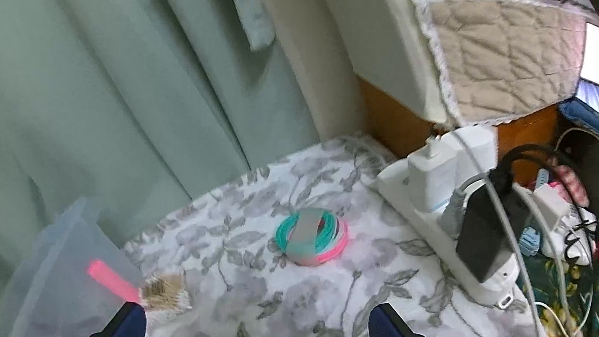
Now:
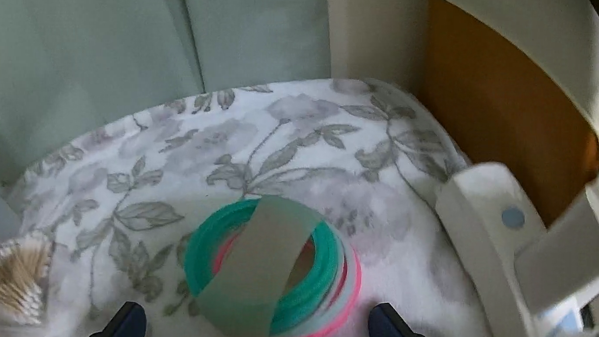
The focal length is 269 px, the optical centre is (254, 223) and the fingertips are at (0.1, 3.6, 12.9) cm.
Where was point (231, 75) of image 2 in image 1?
[264, 157]
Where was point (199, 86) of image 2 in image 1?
[247, 167]
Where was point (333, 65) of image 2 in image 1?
[319, 134]
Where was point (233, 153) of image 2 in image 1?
[280, 199]
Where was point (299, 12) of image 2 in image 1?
[291, 109]
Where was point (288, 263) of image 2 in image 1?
[315, 227]
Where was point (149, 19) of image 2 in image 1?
[212, 135]
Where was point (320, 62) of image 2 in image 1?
[311, 135]
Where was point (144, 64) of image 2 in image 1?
[213, 161]
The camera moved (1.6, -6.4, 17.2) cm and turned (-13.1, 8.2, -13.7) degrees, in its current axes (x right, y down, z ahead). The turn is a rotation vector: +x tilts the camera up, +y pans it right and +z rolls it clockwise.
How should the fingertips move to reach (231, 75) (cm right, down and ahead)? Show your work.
In image 1: (264, 157)
Lens distortion: too large to triangulate
Depth: about 23.1 cm
Right of the camera: about -2.2 cm
Down from the camera: about -14.3 cm
Offset = (right, down, depth) - fingertips = (-2.2, -14.3, 23.1) - (0.1, 3.6, 12.9) = (-2.3, -17.9, 10.2) cm
Would the fingertips close on that exact spot? no
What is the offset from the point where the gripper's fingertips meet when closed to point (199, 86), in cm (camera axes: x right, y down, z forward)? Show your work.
In image 1: (247, 167)
Lens distortion: too large to triangulate
Depth: about 23.7 cm
Right of the camera: about -5.4 cm
Down from the camera: about -13.5 cm
Offset = (right, down, depth) - fingertips = (-5.4, -13.5, 23.7) - (0.1, 3.6, 12.9) = (-5.5, -17.1, 10.8) cm
Would the fingertips close on that exact spot? no
